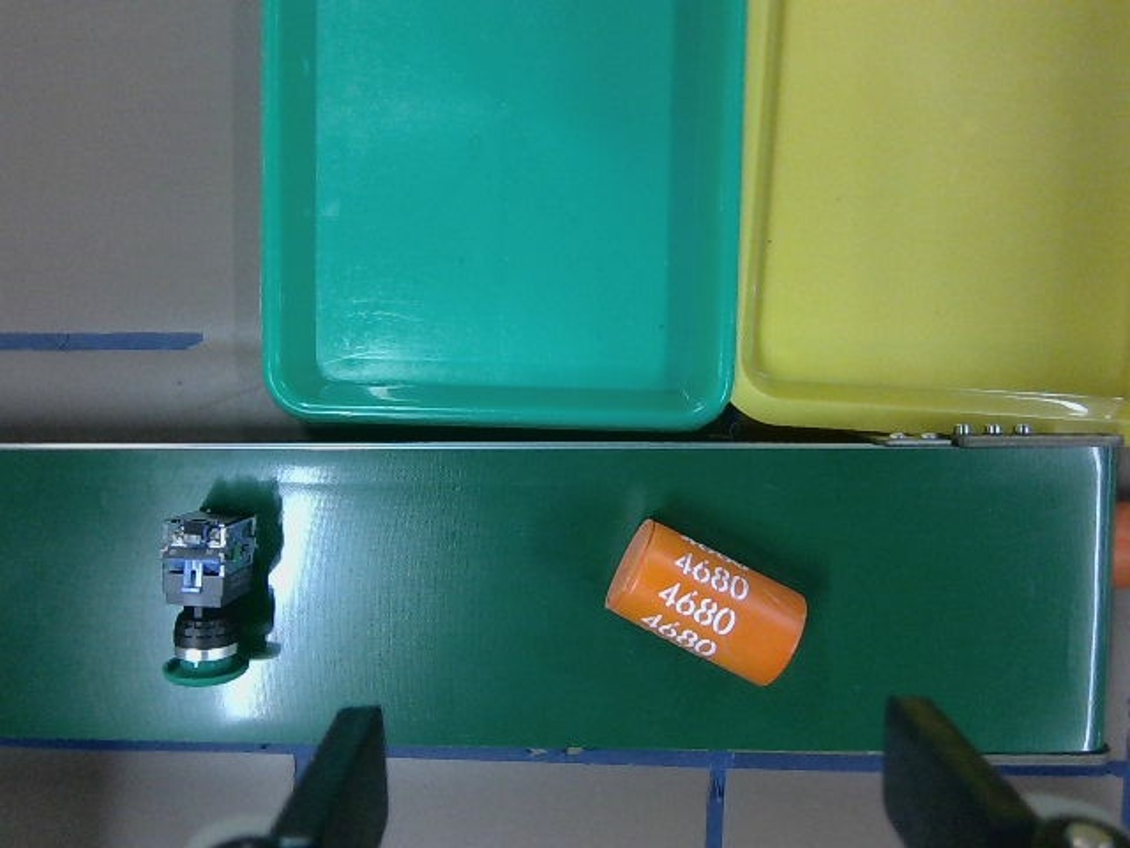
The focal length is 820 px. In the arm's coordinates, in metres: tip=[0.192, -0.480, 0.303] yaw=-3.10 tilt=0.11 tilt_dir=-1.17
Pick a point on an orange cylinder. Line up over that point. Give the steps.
Orange cylinder: at (680, 590)
Going straight down, the gripper lands at: (614, 537)
Offset right in the image ≈ 0.028 m
Offset up in the image ≈ -0.020 m
Image right, in the arm's axes = (cos(yaw), sin(yaw)) = (cos(-3.10), sin(-3.10)) = (-0.999, -0.042)
Image up, in the arm's axes = (-sin(yaw), cos(yaw)) = (0.042, -0.999)
Move = offset right × image right + offset up × image up = 0.028 × (-0.999, -0.042) + (-0.020) × (0.042, -0.999) = (-0.029, 0.019) m
New position = tip + move = (0.192, -0.480) + (-0.029, 0.019) = (0.163, -0.461) m
Distance to move = √((-0.029)² + 0.019²) = 0.035 m
Lined up already (within 0.02 m)? 0.035 ≥ 0.02, so no
